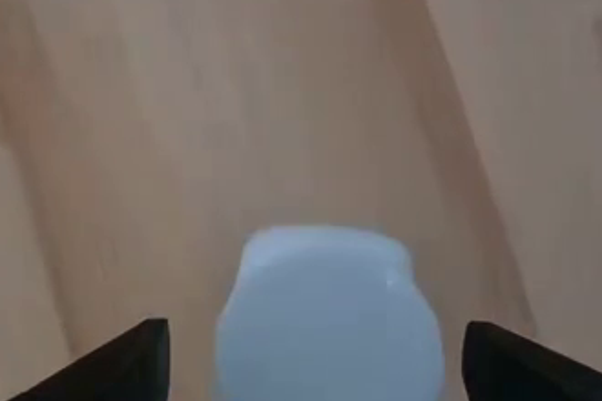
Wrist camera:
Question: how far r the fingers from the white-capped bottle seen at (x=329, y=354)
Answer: 10 mm.

